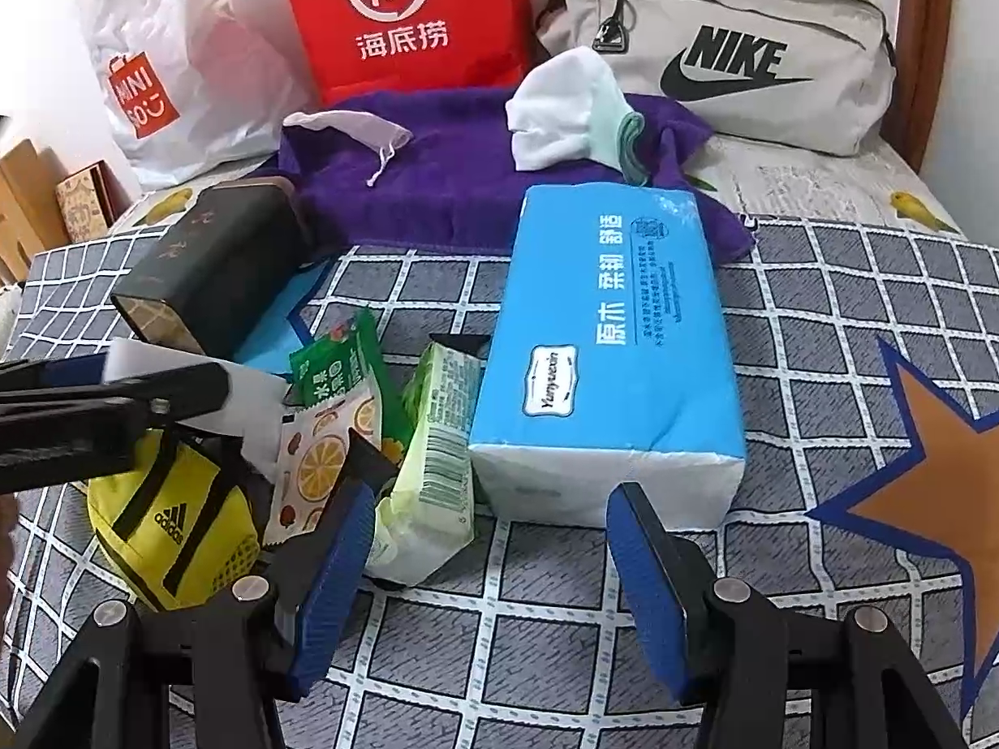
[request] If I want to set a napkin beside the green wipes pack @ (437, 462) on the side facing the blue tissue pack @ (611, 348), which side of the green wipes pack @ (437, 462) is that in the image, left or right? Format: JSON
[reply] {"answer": "right"}
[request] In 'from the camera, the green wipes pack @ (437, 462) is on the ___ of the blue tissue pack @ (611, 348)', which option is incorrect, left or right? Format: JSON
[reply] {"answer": "right"}
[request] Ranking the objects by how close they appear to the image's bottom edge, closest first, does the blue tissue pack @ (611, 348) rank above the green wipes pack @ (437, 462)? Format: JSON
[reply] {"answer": "no"}
